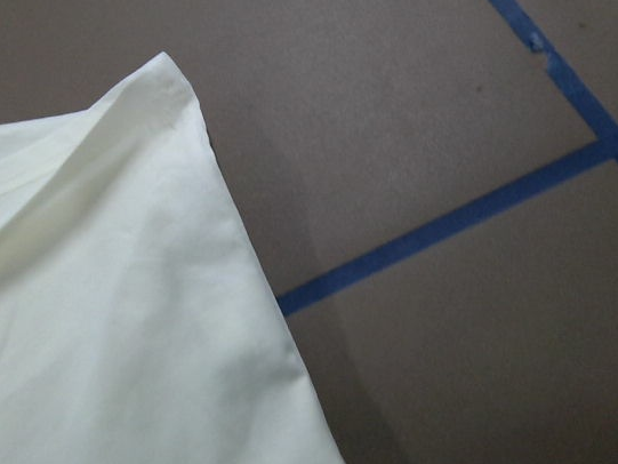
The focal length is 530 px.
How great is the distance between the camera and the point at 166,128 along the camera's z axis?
255mm

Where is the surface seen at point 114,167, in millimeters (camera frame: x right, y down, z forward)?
(-95, -31, 254)

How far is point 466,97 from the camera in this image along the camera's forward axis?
24.5 centimetres

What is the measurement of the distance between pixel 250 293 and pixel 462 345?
88mm

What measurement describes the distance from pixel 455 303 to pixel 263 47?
0.533 ft

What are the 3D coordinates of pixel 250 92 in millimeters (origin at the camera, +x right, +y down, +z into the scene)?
(-30, -72, 269)

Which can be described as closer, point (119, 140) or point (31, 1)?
point (119, 140)

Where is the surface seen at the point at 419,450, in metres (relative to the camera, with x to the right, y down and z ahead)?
(0.042, 0.083, 0.202)

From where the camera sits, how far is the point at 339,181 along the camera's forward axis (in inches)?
9.60

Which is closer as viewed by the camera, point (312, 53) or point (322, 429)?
point (322, 429)

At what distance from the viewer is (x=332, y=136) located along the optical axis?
25.2 centimetres

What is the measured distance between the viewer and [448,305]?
0.712 feet

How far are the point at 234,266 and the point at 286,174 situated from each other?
0.052 meters

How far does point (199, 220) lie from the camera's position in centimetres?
23.9

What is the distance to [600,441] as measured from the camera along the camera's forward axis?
0.193 meters

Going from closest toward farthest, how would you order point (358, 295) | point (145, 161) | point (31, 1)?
point (358, 295), point (145, 161), point (31, 1)

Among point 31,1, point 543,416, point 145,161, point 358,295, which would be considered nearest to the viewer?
point 543,416

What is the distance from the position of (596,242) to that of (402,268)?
0.252 ft

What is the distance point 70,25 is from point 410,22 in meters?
0.198

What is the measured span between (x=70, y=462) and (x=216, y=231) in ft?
0.374

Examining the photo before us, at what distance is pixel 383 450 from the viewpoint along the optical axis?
0.670ft

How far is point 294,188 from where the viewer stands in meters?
0.247
